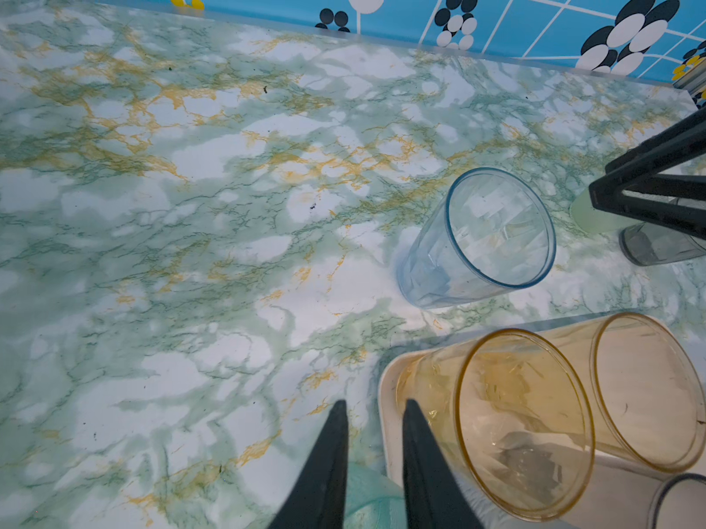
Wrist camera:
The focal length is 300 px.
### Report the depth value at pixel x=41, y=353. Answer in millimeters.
254 millimeters

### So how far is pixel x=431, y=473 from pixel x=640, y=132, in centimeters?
70.3 centimeters

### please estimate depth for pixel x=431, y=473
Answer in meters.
0.065 meters

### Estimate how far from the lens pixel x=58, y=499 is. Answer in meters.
0.234 meters

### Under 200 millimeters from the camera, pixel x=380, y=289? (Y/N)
N

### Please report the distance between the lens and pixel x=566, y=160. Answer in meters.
0.430 meters

